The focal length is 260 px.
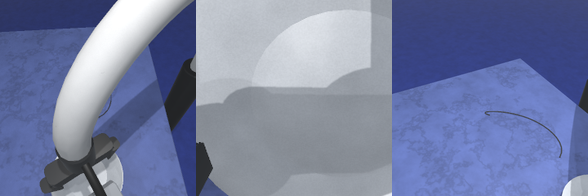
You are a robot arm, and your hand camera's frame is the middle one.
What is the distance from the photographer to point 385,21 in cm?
9.4

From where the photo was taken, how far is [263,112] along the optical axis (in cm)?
12.3

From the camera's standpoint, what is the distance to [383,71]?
0.341ft

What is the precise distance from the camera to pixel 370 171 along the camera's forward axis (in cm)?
13.3

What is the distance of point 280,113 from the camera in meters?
0.12

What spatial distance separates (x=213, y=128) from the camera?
4.76 inches
